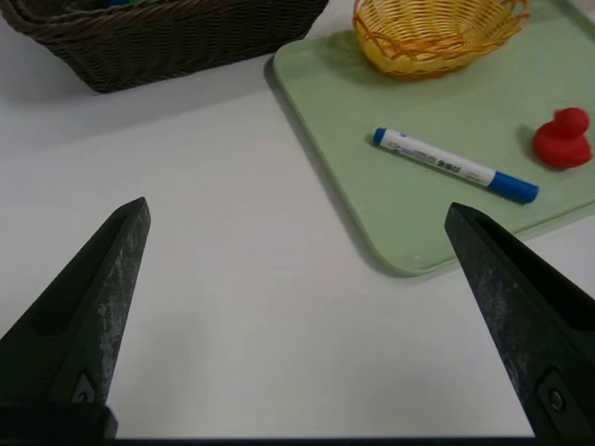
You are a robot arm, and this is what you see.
Question: Range to the red duck @ 561,139, in centimeters?
Answer: The depth of the red duck @ 561,139 is 36.8 centimeters.

Question: Tell me which of the blue cap @ 514,188 and the spot at 123,34 is more distant from the lens.
Answer: Comparing the blue cap @ 514,188 with the spot at 123,34, the object at greater depth is the blue cap @ 514,188.

Question: What's the depth of the spot at 331,90 in this frame, in centimeters?
Answer: In camera coordinates, the spot at 331,90 has a depth of 39.6 centimeters.

